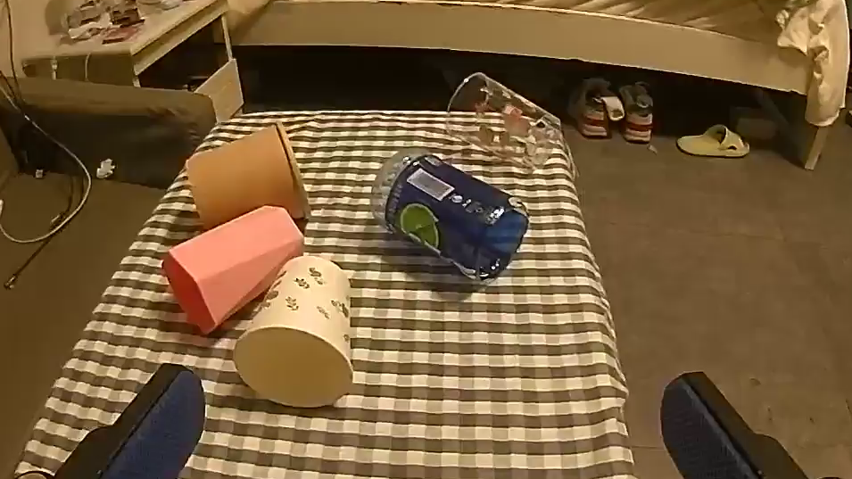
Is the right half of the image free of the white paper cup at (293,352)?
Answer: yes
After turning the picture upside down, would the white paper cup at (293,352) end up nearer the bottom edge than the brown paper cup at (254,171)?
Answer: no
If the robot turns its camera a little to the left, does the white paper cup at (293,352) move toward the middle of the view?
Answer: yes
